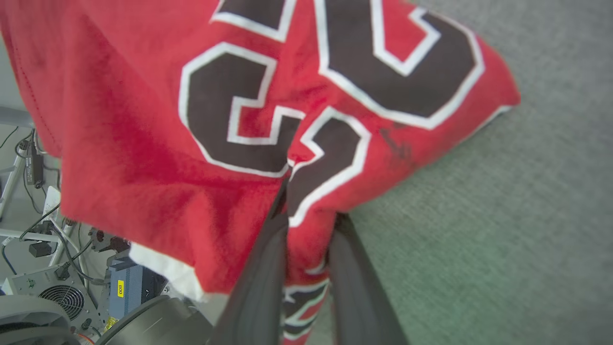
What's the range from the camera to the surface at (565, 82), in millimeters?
71
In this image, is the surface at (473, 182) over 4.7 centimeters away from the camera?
Yes.
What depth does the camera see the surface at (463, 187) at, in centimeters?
8.1
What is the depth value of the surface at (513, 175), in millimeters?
76
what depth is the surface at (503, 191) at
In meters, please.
0.077
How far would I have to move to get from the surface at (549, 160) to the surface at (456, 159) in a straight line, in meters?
0.028
